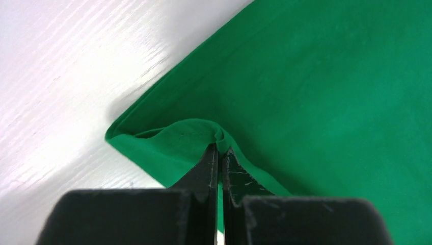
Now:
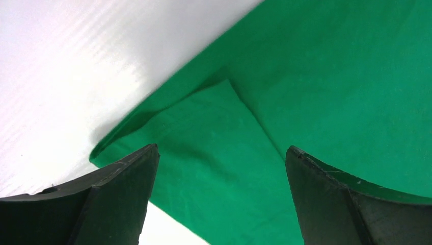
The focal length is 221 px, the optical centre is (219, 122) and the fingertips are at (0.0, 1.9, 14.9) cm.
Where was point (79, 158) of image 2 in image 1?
[92, 139]
